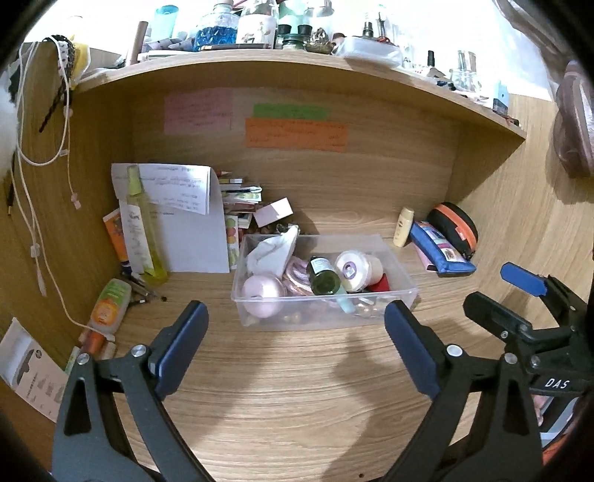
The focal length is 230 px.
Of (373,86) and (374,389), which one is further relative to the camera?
(373,86)

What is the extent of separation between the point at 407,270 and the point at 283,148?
372 millimetres

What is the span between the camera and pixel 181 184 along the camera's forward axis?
28.8cm

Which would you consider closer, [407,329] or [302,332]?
[407,329]

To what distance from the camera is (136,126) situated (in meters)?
0.354

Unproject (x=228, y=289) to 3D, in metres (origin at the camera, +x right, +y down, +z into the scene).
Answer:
(-0.120, 0.086, 0.379)

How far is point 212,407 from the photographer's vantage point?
0.649 feet

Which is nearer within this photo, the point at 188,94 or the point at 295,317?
the point at 295,317

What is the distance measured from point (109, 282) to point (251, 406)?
310 millimetres

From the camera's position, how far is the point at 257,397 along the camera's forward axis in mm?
219

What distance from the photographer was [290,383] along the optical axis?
24.0 cm

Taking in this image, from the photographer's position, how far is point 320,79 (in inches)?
10.55

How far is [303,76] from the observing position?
25.5 centimetres

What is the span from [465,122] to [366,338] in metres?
0.551

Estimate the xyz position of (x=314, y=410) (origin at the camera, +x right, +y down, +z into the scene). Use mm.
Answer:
(20, 196, 209)

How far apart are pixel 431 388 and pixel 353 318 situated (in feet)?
0.859

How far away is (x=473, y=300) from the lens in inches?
4.08

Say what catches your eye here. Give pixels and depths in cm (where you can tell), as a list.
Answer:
- tall yellow spray bottle (142, 225): 30.5 cm
- clear plastic box (403, 274)
- dark green bottle (323, 276): 29.5 cm
- cluttered shelf (297, 59): 18.1 cm
- white lidded jar (356, 271): 33.9 cm
- pink round case (261, 291): 28.8 cm
